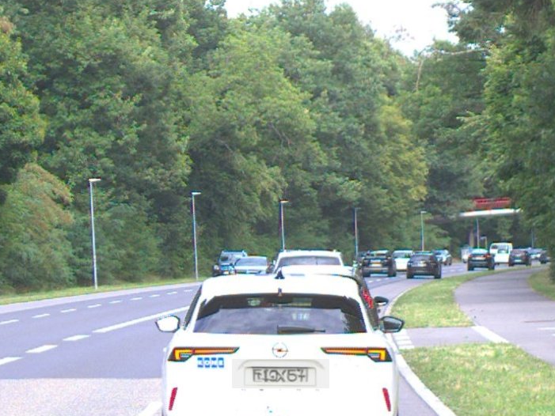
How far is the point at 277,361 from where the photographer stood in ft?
62.0

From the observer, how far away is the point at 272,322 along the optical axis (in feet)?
62.8

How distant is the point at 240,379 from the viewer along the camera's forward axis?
62.2 feet

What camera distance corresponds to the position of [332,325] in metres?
19.3

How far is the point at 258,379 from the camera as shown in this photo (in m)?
19.0
